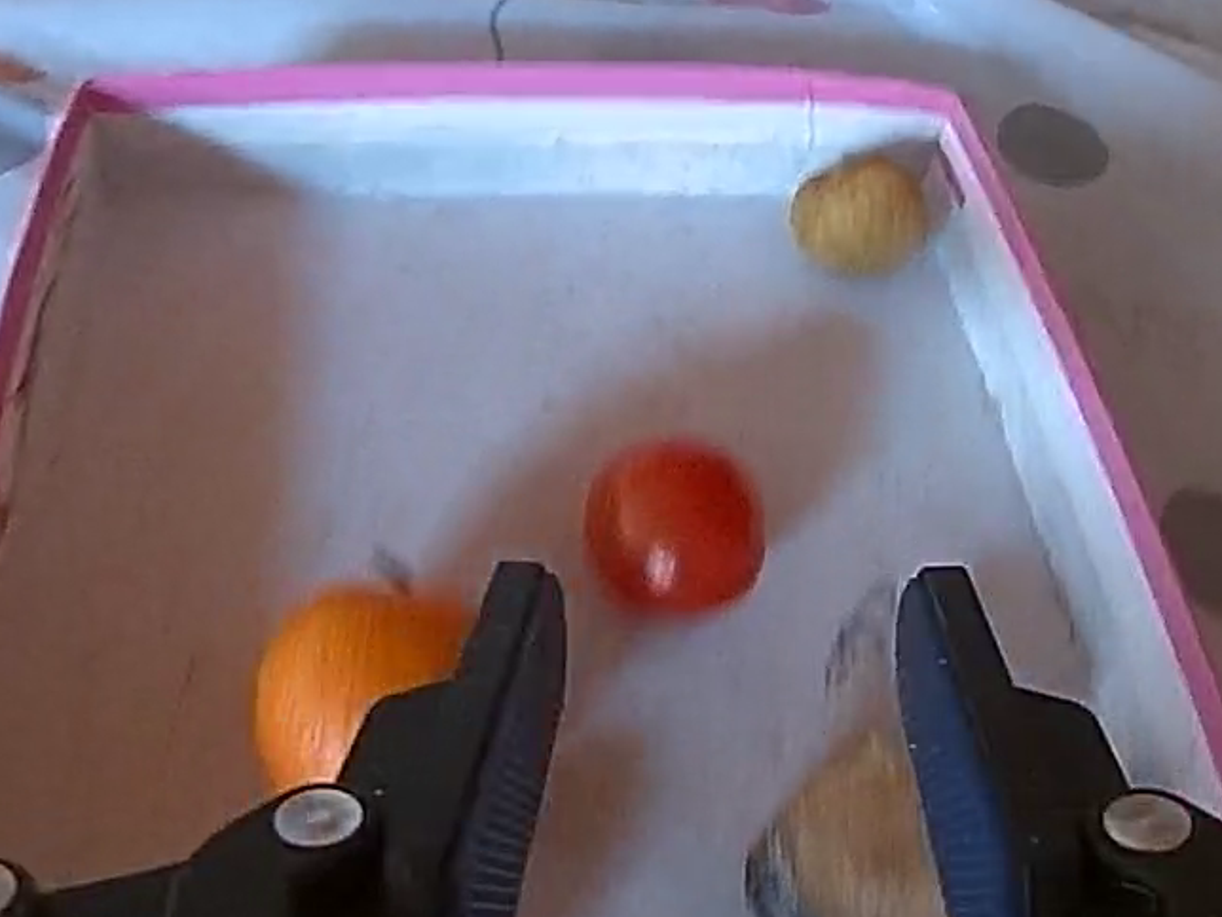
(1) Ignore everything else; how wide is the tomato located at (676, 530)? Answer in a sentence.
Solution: Edge to edge, the tomato located at (676, 530) spans 0.028 metres.
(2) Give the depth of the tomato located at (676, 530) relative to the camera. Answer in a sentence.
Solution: The scene depth at the tomato located at (676, 530) is 0.175 metres.
